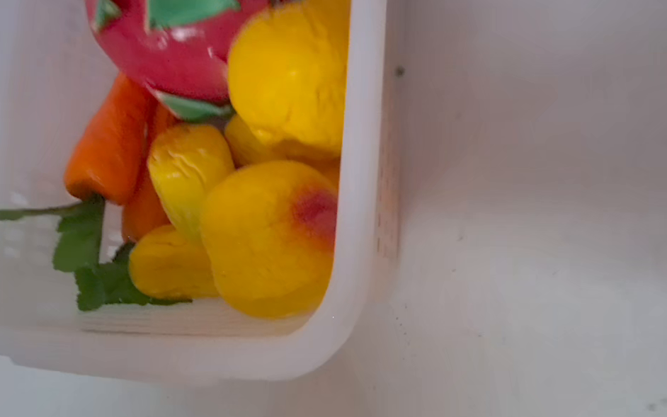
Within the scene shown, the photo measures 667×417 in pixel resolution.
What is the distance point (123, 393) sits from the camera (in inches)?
14.06

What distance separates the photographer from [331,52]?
20.6cm

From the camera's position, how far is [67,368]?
227mm

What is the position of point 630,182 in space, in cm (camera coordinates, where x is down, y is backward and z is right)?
(-1.1, -20.7, 13.4)

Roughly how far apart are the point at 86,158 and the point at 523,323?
0.272 metres

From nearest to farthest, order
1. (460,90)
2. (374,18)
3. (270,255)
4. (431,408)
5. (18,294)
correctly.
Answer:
(374,18) < (270,255) < (431,408) < (460,90) < (18,294)

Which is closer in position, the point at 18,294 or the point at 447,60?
the point at 447,60

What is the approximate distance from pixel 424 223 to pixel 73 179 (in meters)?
0.216

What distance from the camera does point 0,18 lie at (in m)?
0.340

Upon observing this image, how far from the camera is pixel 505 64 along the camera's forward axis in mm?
254

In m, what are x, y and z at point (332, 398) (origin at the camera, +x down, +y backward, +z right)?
(0.102, -0.261, -0.001)

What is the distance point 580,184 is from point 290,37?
14.4 cm

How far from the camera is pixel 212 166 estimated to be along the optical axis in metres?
0.250

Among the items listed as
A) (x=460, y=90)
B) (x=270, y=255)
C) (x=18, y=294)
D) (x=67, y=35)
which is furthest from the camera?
(x=67, y=35)

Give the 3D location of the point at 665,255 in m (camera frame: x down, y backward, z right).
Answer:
(0.019, -0.192, 0.142)

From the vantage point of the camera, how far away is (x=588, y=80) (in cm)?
22.9

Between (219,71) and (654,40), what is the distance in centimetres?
21.9

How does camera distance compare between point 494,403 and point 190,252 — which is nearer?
point 494,403

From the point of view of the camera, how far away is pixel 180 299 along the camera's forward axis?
0.962 ft

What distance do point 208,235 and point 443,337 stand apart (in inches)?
4.86

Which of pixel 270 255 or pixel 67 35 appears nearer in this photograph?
pixel 270 255

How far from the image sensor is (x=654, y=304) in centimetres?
18.9

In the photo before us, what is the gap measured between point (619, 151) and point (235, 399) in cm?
25.4
